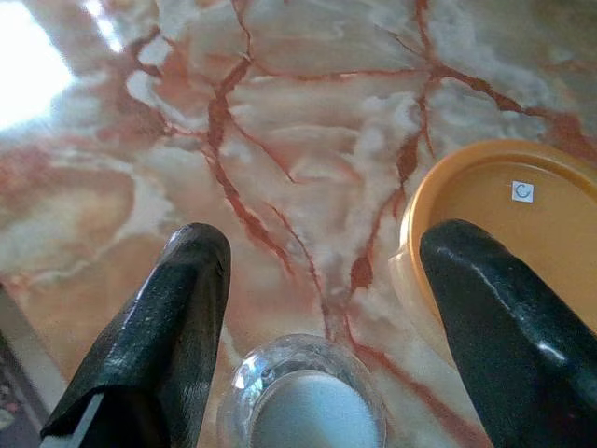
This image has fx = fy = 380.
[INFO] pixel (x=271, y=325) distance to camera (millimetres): 213
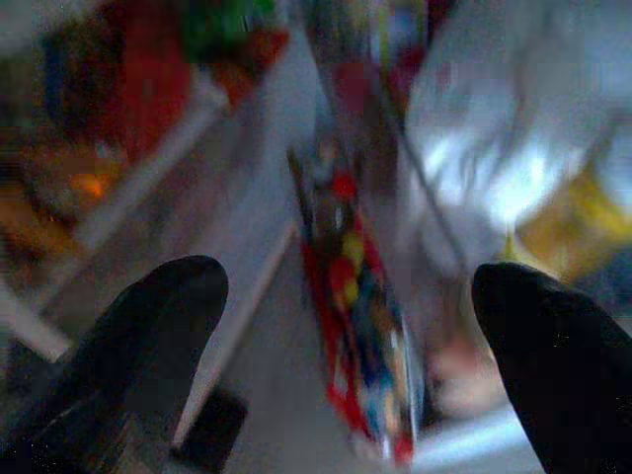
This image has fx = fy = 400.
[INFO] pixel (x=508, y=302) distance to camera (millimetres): 85
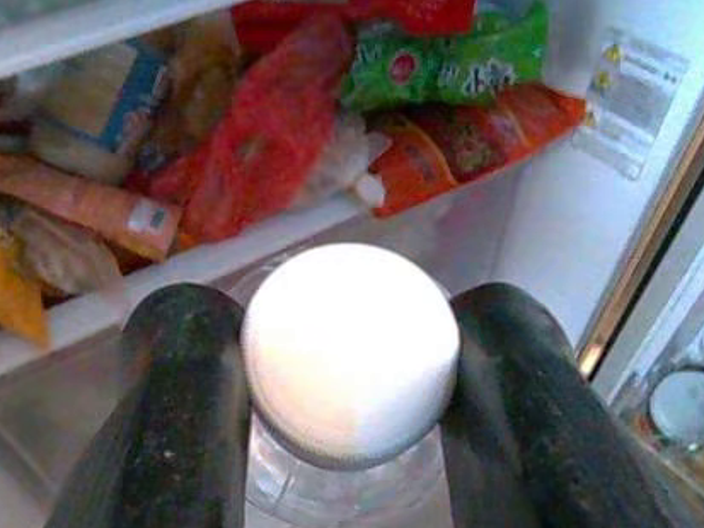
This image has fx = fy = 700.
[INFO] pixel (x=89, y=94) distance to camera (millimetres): 500
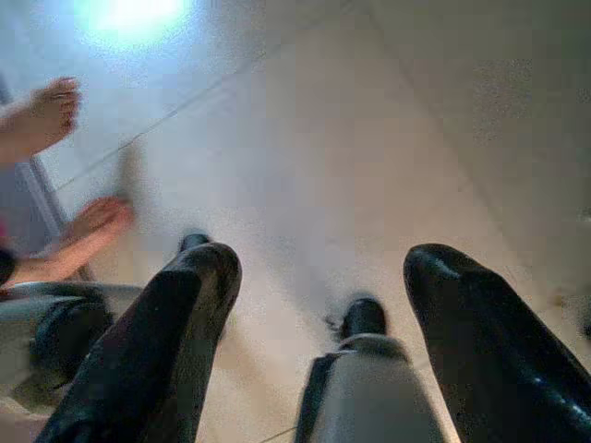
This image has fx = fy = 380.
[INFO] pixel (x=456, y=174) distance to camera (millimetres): 591
